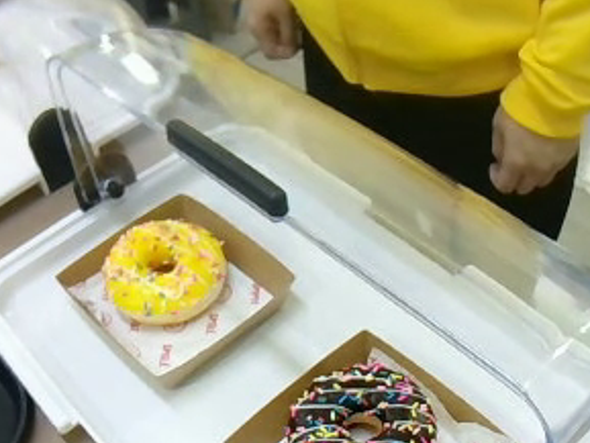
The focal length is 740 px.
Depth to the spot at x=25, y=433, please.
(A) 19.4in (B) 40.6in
A
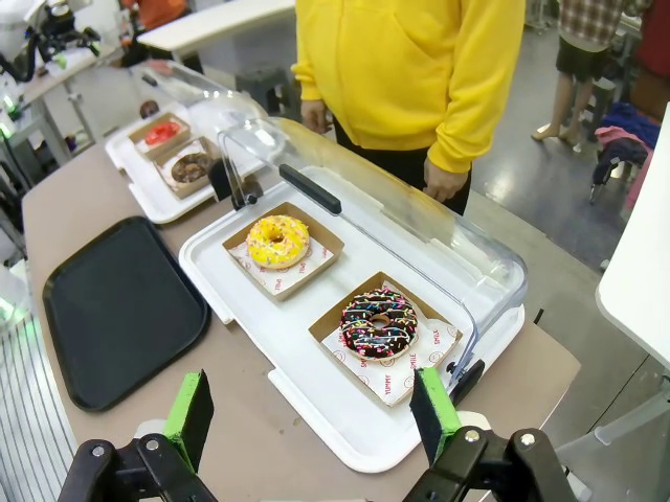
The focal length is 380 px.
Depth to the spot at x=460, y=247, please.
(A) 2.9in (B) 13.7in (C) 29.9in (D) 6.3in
B
